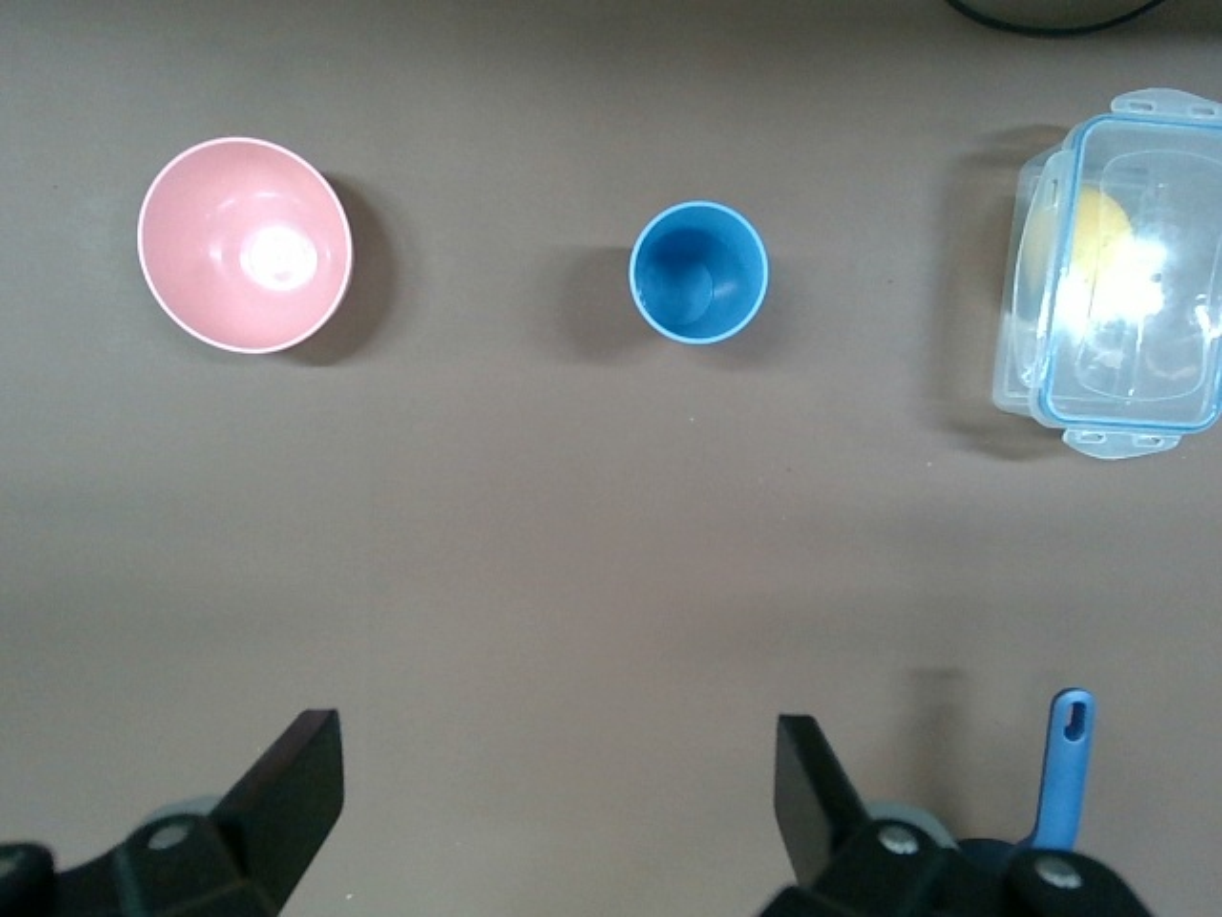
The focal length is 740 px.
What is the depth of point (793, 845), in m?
0.135
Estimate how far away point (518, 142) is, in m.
0.523
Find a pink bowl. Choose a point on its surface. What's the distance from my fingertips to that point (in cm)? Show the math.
Where the fingertips would meet: at (567, 730), depth ≈ 16.4 cm
Pink bowl: at (243, 239), depth ≈ 50.8 cm
Ahead = object depth - fingertip depth = 50.8 - 16.4 = 34.4 cm
Right of the fingertips ≈ -24.7 cm
Down from the fingertips ≈ -21.3 cm
Straight-line distance = √(ahead² + right² + down²) = √(34.4² + (-24.7)² + (-21.3)²) = 47.4 cm
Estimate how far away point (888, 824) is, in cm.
11.0
